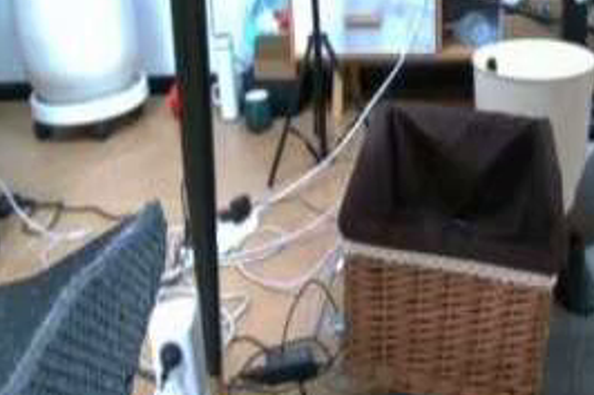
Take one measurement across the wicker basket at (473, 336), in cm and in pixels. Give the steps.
True span ≈ 28.4 cm
Opposite edges: (348, 315), (544, 348)
Span in the image = √((544 − 348)² + (348 − 315)²) = 199 px
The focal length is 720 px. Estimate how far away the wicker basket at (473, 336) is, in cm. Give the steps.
Distance = focal length × true span / span in the image = 720 × 28.4 / 199 = 102.8 cm
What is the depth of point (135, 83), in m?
2.48
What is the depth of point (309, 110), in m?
2.53
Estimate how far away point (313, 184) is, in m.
2.03
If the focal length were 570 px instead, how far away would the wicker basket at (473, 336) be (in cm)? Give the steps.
Distance = focal length × true span / span in the image = 570 × 28.4 / 199 = 81.3 cm
